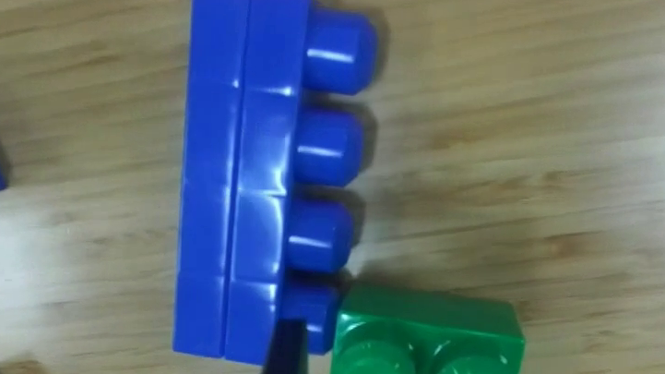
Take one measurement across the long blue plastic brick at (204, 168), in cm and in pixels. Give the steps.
Actual size ≈ 1.7 cm
Endpoints: (184, 167), (234, 171)
Size in pixels = √((234 - 184)² + (171 - 167)²) = 50 px
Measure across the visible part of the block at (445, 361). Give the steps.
Actual size ≈ 6.1 cm
Endpoints: (334, 345), (518, 372)
Size in pixels = √((518 - 334)² + (372 - 345)²) = 186 px
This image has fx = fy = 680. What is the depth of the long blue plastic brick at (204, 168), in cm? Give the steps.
Depth = focal length × actual size / size in pixels = 680 × 1.7 / 50 = 23.1 cm
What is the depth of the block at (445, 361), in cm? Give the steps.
Depth = focal length × actual size / size in pixels = 680 × 6.1 / 186 = 22.3 cm
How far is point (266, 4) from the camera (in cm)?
20.9
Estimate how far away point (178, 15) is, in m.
0.244
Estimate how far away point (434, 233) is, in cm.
25.7
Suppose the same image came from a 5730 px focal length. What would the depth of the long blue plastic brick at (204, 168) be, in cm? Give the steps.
Depth = focal length × actual size / size in pixels = 5730 × 1.7 / 50 = 194.8 cm
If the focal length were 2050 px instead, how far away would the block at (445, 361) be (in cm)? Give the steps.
Depth = focal length × actual size / size in pixels = 2050 × 6.1 / 186 = 67.2 cm
